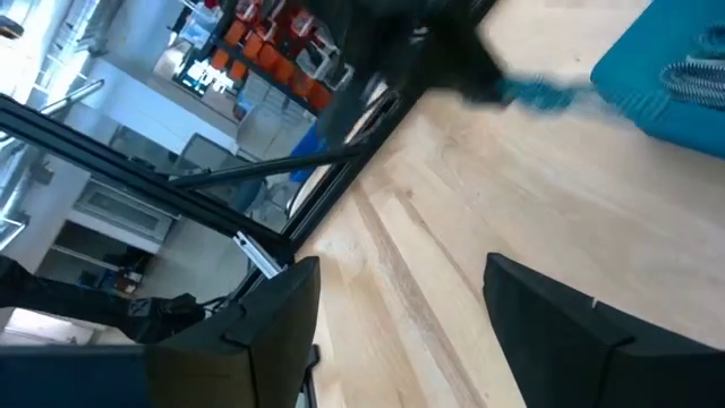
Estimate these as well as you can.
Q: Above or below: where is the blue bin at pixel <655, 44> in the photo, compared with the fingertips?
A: Above
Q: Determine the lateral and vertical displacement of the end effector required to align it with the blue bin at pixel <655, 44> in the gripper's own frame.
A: 196 mm right, 72 mm up
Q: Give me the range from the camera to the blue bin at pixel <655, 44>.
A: About 260 mm
